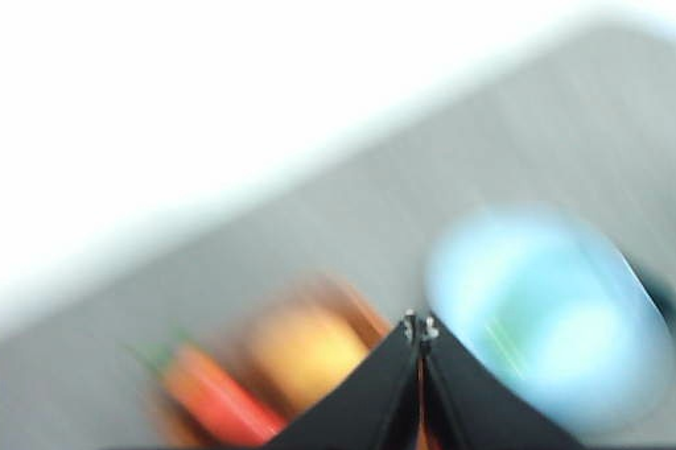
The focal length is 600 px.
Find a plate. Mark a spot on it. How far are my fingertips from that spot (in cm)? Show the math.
Where the fingertips would meet: at (420, 333), depth ≈ 13.3 cm
Plate: at (548, 318), depth ≈ 58.6 cm
Forward = object depth − fingertip depth = 58.6 − 13.3 = 45.3 cm
Right of the fingertips ≈ 12.5 cm
Down from the fingertips ≈ 7.8 cm
Total distance = √(forward² + right² + down²) = √(45.3² + 12.5² + 7.8²) = 47.6 cm
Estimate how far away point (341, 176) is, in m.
0.772
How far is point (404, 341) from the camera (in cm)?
11.3
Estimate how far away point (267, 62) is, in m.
0.715
